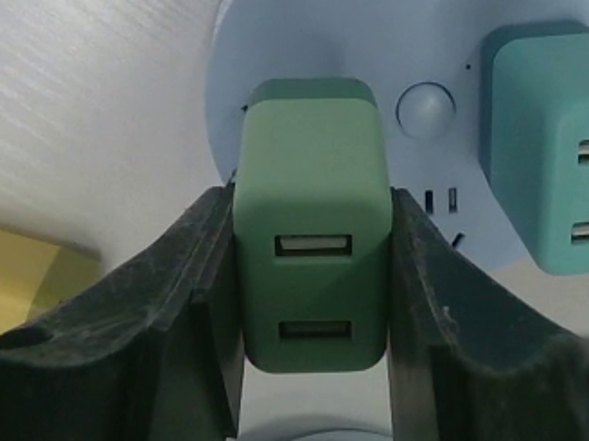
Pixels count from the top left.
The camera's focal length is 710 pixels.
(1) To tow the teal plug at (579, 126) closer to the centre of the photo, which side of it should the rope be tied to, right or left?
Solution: left
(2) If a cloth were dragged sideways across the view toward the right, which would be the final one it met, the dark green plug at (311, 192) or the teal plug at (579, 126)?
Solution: the teal plug
